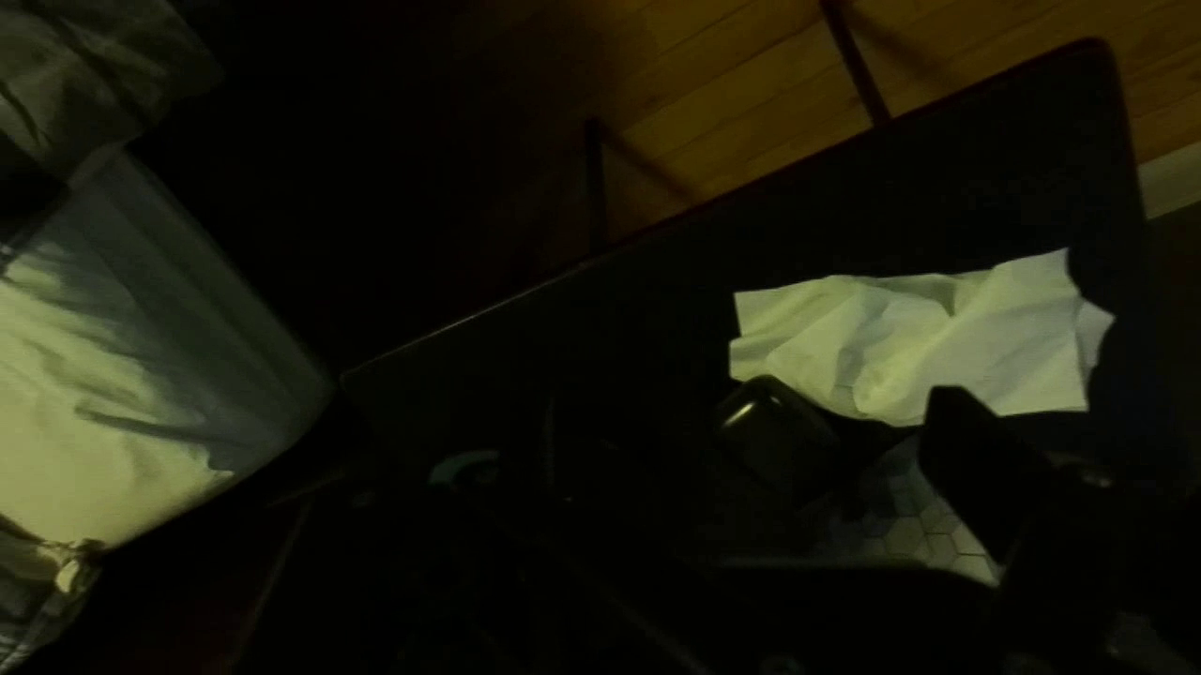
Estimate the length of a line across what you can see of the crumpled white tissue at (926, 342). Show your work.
True span ≈ 21.1 cm
Edge pixels: (729, 361), (1109, 326)
Span in the image = √((1109 - 729)² + (361 - 326)²) = 382 px
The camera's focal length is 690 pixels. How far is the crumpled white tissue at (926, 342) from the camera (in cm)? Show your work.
Distance = focal length × true span / span in the image = 690 × 21.1 / 382 = 38.1 cm
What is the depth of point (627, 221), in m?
1.178
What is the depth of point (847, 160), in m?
0.360
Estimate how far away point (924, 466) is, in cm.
16.3
